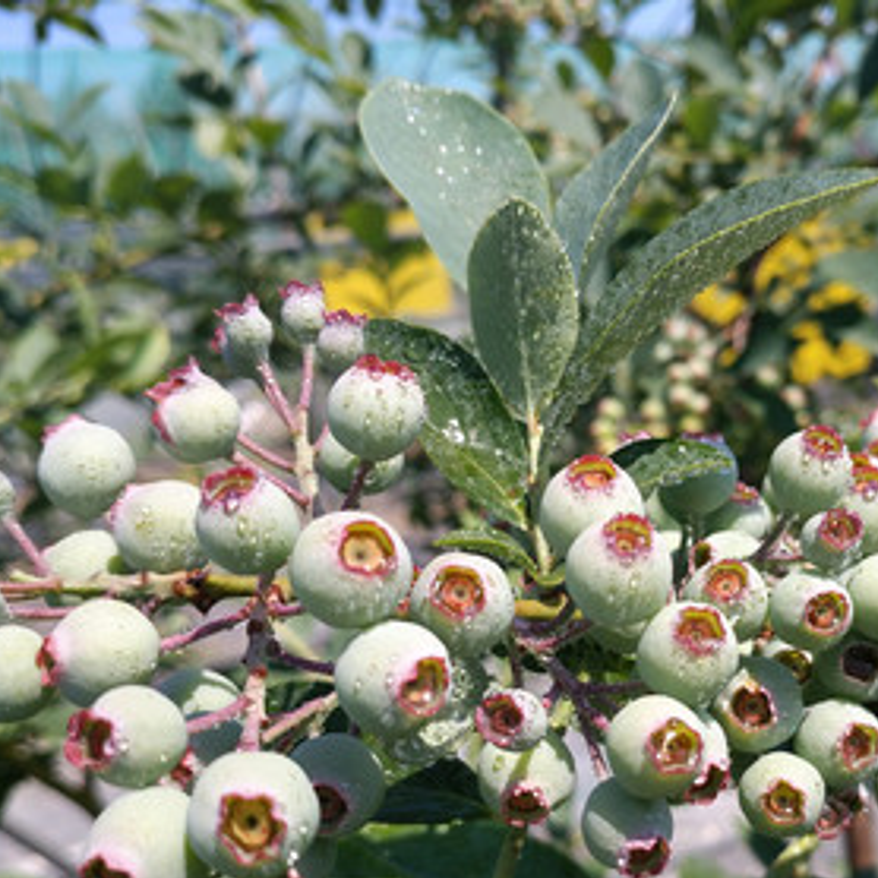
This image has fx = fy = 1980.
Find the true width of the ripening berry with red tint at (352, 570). 1.2 cm, roughly.
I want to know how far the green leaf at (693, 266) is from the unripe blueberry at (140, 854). Close to 8.0 cm.
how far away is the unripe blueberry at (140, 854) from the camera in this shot It's about 18.9 cm away.
